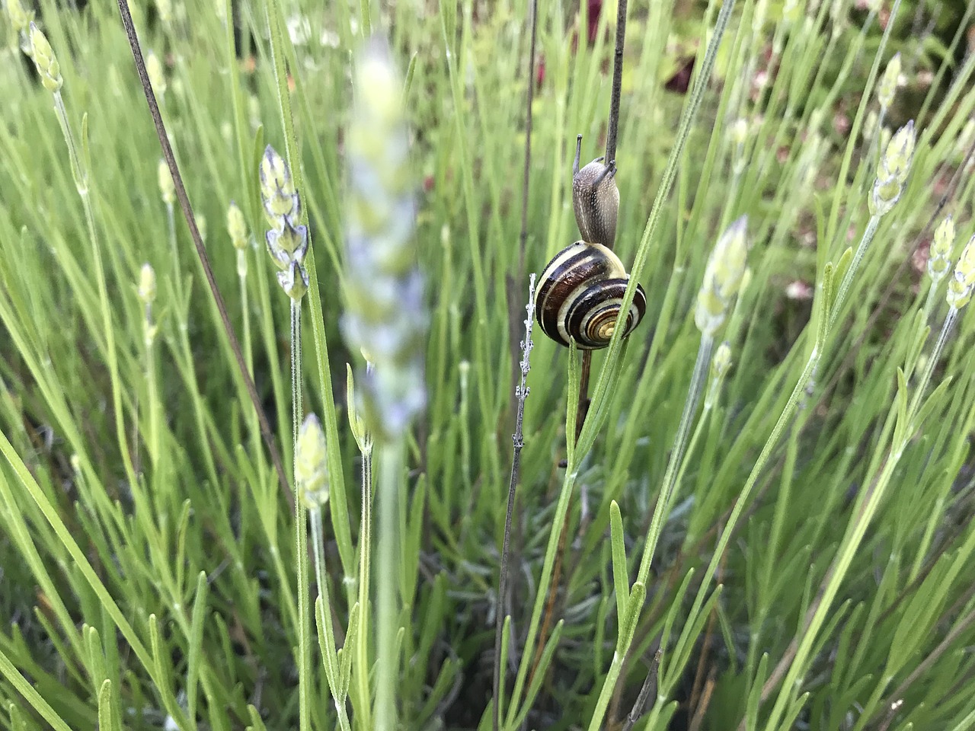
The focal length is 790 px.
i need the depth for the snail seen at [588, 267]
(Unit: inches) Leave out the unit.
6.6
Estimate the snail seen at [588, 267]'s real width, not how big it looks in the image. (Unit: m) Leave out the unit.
0.022
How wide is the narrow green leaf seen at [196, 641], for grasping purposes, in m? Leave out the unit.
0.003
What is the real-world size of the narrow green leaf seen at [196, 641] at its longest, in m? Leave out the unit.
0.035
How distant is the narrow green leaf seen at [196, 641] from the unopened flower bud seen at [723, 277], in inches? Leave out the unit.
5.9
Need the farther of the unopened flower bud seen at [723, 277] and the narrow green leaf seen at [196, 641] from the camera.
narrow green leaf
